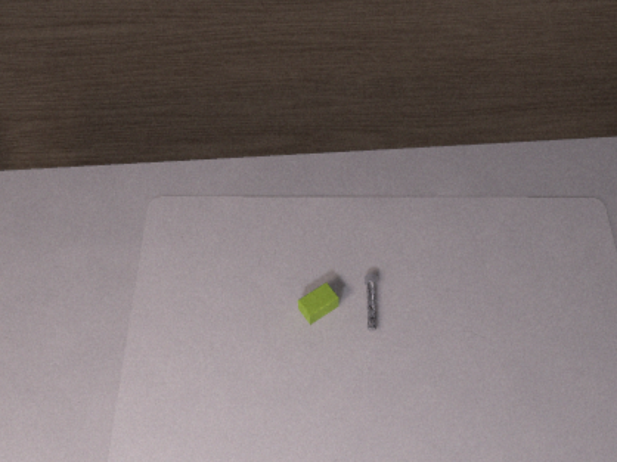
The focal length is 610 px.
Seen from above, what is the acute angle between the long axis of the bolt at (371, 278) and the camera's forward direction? ~4°
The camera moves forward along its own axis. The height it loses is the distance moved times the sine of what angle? ~59°
